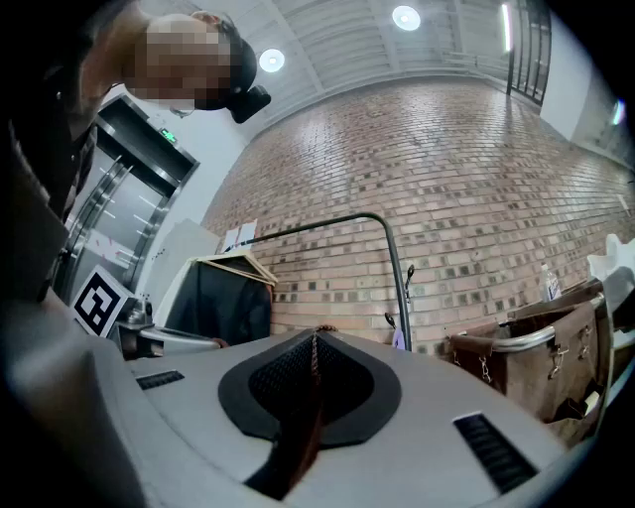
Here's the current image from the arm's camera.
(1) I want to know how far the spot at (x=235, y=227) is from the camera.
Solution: roughly 137.0 cm
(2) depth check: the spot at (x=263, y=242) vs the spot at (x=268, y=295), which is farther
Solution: the spot at (x=263, y=242)
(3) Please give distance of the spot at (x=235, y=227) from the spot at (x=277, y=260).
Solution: roughly 76.1 cm
